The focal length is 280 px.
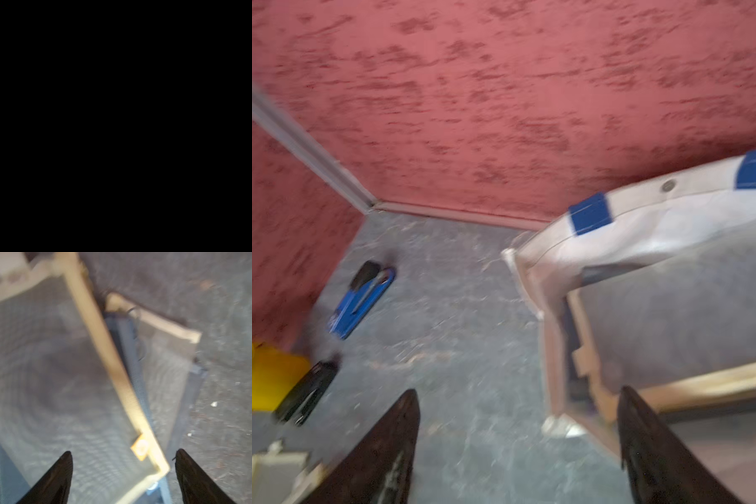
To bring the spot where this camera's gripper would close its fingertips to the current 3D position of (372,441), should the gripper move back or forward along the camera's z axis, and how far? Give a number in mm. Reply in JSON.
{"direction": "back", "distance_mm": 24}

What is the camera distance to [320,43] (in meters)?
0.382

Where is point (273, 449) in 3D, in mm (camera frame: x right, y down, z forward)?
(-402, 321, 511)

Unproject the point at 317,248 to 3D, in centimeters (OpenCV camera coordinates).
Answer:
(-45.1, -1.0, 70.1)

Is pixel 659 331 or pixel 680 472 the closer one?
pixel 680 472

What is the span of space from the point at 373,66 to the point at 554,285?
36.3cm

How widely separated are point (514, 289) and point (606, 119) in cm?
29.2

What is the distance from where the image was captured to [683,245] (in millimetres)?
286

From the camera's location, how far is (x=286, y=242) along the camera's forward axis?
64.0cm

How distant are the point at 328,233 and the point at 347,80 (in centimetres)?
40.9

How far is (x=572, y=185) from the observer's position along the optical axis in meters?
0.439

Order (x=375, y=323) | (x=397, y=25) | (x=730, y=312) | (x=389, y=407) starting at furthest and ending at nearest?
(x=375, y=323) → (x=389, y=407) → (x=397, y=25) → (x=730, y=312)

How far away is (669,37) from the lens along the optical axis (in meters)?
0.232

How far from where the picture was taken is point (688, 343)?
0.789ft

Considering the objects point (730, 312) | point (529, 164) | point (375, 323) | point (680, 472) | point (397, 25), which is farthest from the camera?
point (375, 323)

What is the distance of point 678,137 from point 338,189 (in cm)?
73.4

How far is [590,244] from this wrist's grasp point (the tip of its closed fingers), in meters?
0.209

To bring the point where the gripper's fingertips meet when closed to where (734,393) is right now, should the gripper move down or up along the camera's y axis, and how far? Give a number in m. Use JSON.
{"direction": "down", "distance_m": 0.052}

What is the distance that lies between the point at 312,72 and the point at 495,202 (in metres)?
0.348

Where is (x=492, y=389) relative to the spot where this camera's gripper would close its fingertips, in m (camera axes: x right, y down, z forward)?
(-0.021, 0.148, 0.342)

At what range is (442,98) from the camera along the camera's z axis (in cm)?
38.5

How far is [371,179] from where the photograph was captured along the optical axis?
0.694 m

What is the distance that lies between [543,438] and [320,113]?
63.1 centimetres

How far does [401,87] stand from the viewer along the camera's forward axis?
0.398 meters

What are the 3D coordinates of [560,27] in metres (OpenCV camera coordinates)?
(0.053, -0.195, 0.257)

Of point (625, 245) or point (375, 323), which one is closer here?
point (625, 245)
